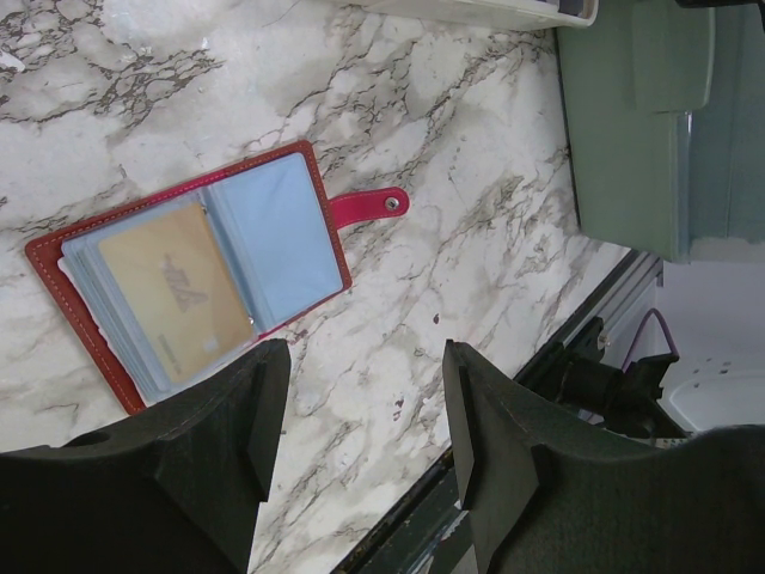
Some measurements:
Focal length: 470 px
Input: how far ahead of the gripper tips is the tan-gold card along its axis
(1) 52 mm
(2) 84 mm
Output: (2) 84 mm
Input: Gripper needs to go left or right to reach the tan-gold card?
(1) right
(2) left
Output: (2) left
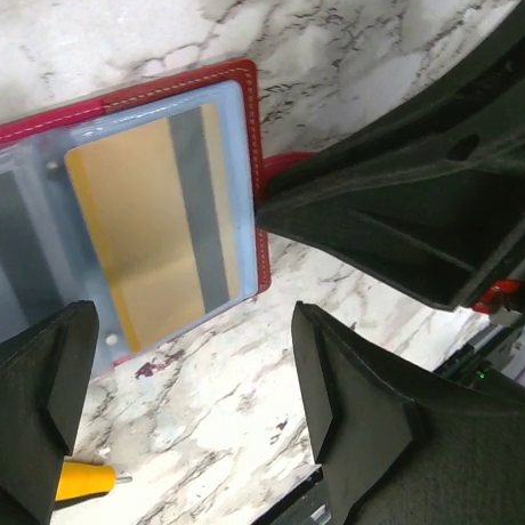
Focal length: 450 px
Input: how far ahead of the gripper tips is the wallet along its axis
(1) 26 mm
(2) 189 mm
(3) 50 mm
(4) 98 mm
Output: (1) 26 mm
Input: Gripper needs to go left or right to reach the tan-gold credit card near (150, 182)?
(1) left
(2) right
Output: (1) left
